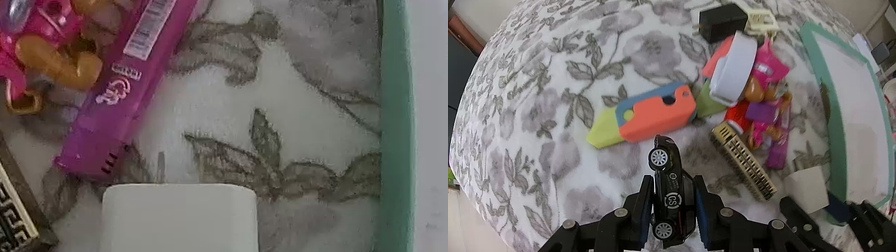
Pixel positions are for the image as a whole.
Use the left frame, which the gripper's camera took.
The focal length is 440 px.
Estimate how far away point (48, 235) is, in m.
0.130
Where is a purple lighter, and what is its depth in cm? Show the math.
Position in the image: (135, 76)
Endpoints: (105, 62), (156, 88)
Size in pixels = √((156 - 105)² + (88 - 62)²) = 57 px
True size ≈ 1.9 cm
Depth = focal length · true size / size in pixels = 440 · 1.9 / 57 = 14.7 cm
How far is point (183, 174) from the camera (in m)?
0.140
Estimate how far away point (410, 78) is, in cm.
10.7
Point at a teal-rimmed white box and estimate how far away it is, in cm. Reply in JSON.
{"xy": [385, 90], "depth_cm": 13.2}
